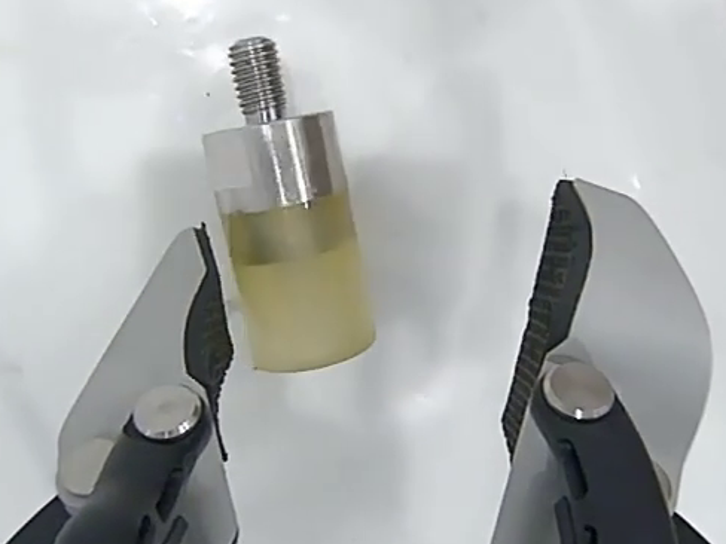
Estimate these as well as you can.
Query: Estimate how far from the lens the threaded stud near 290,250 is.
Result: I'd say 123 mm.
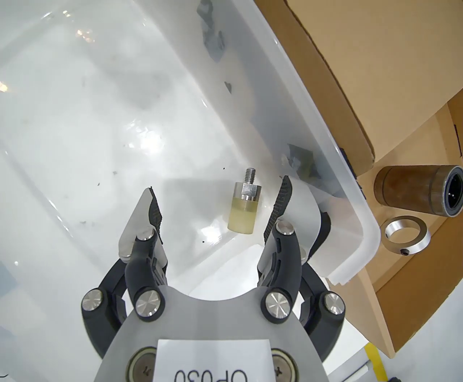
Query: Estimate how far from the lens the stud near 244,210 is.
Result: I'd say 157 mm.
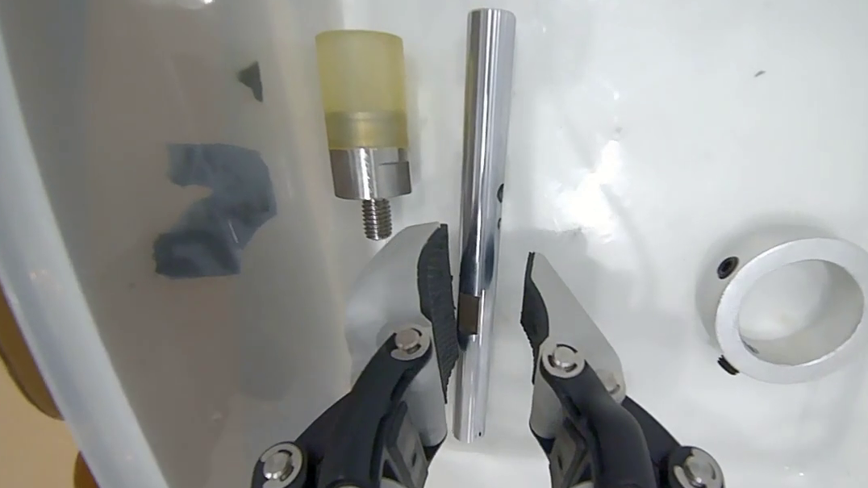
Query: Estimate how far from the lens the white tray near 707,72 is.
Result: I'd say 110 mm.
